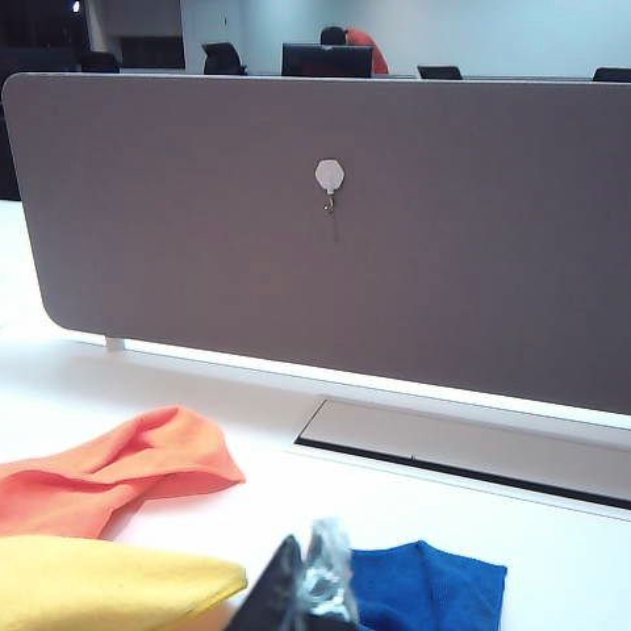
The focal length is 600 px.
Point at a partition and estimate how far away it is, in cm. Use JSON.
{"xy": [460, 249], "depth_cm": 61.5}
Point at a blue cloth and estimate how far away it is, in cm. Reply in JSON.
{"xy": [429, 584], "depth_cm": 43.3}
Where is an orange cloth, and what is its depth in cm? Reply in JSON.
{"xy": [93, 479], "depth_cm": 51.3}
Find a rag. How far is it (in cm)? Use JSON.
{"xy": [80, 579], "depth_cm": 35.9}
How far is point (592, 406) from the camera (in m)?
0.64
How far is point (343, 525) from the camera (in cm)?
50.1
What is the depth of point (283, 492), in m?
0.54
